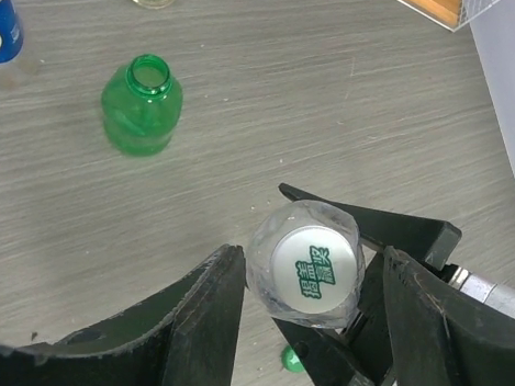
**Keeping the green bottle where it is, which way must the white cap at <313, 260> be moved to reach it, right or left?**
left

**When the green bottle is the comparison point, does the white cap at <313, 260> sit farther from the camera or closer to it?**
closer

**width of the white cap at <313, 260> less than 0.5 inches?**
no

**I need the image direction: is the green bottle up or down from the white cap at <313, 260> in this shot?**
up

